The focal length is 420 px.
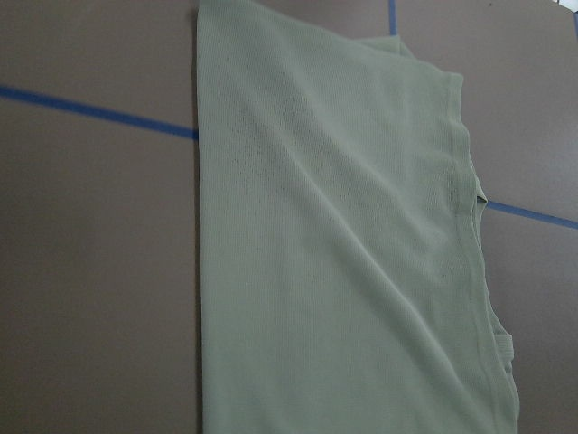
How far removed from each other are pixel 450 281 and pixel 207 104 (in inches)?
11.80

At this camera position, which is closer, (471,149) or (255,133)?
(255,133)

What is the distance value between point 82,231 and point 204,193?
94mm

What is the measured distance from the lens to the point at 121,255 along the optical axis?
0.30 m

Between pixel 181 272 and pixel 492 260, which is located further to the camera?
pixel 492 260

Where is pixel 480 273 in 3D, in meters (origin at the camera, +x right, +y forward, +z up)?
(0.210, 0.462, -0.059)

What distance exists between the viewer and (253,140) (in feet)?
1.22

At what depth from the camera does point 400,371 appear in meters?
0.39

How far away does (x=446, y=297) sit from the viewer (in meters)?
0.43

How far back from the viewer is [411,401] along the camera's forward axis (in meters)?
0.39

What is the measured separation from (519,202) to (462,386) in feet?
0.79

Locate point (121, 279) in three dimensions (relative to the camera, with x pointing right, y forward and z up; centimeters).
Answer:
(-12.0, 30.0, -4.3)

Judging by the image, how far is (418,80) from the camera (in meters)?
0.48

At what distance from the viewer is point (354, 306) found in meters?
0.38

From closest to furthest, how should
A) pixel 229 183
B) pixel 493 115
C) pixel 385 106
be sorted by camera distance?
pixel 229 183 → pixel 385 106 → pixel 493 115

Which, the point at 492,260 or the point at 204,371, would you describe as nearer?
the point at 204,371

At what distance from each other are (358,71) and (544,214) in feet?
1.01

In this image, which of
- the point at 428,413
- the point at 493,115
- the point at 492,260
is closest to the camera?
the point at 428,413

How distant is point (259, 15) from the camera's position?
1.311 feet

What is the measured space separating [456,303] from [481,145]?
20.0 centimetres

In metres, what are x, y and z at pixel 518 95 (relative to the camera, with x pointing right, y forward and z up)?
(0.308, 0.563, 0.167)

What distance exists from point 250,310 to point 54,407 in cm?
14.7

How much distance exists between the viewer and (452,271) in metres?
0.44
